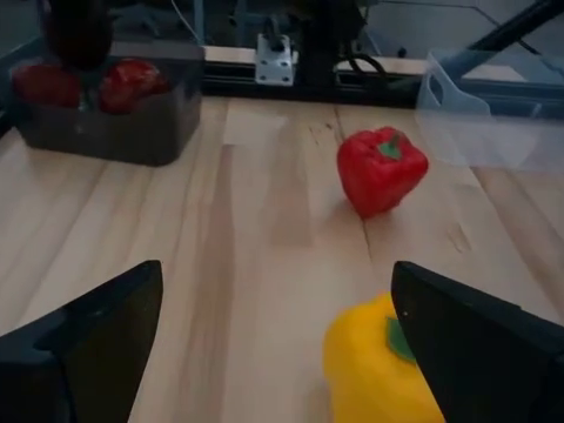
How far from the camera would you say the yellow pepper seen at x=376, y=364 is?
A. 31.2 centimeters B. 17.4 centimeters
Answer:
B. 17.4 centimeters
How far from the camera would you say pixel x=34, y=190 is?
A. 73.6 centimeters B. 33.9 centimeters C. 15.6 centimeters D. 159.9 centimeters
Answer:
B. 33.9 centimeters
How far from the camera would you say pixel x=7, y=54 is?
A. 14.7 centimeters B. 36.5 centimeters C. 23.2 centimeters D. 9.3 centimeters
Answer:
B. 36.5 centimeters
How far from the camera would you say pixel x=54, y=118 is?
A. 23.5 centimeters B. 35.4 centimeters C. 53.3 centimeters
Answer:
B. 35.4 centimeters
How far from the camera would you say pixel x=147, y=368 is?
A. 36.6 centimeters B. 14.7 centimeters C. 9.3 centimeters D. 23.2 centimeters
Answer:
D. 23.2 centimeters
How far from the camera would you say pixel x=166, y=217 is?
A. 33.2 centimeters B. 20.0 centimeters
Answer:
A. 33.2 centimeters
